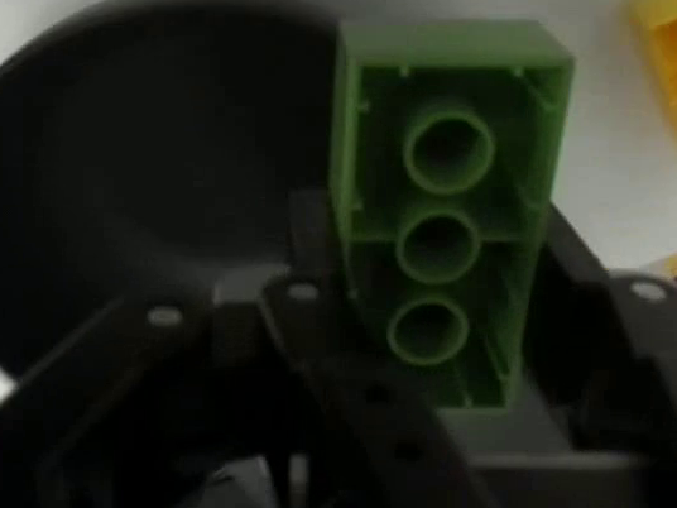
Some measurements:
Please compute the straight-line distance between the green brick seen at [454, 180] and pixel [227, 63]. [inches] 6.5 inches
Work out how far the green brick seen at [454, 180] is from the camera's viewpoint. [inches] 5.6 inches or so.
Is pixel [10, 129] in excess of 30 inches from the lens? no
what depth is pixel [193, 401] at
[inches] Close to 4.6 inches.
Which is the far one, pixel [301, 225] or pixel [227, 63]? The farther one is pixel [227, 63].
